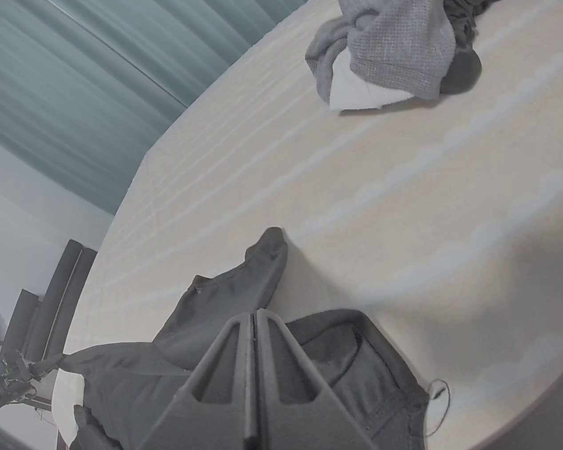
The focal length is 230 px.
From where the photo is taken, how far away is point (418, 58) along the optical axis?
0.144 metres

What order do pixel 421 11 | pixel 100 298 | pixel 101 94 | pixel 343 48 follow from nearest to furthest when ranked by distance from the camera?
pixel 421 11 → pixel 343 48 → pixel 100 298 → pixel 101 94

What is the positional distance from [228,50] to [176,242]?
1298 mm

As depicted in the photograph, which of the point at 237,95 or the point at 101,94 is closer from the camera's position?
the point at 237,95

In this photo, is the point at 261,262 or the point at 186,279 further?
the point at 186,279

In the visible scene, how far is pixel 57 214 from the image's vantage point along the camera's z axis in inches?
59.20

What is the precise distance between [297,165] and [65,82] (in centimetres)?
189.2

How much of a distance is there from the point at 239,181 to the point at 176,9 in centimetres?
134.8

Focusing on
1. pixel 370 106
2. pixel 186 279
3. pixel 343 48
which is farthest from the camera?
pixel 186 279

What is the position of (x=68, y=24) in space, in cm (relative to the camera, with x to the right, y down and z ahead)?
(-131.2, -124.4, 71.9)

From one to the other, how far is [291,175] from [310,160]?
0.088 ft

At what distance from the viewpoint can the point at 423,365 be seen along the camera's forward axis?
11.5 centimetres

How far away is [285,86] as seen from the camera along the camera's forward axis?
0.396 m

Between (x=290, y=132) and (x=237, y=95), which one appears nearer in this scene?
(x=290, y=132)

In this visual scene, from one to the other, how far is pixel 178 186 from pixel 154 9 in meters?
1.251

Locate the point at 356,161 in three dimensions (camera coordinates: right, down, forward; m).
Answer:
(0.072, -0.059, 0.212)

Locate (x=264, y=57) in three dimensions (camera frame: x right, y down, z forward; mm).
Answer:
(-38, -518, 609)

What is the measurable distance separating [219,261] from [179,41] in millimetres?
1446

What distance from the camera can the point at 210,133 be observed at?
1.823 feet

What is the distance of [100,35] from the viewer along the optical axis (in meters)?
0.860

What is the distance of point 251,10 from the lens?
0.942m

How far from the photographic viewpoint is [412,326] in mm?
129

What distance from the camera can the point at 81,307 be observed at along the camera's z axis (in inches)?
25.64
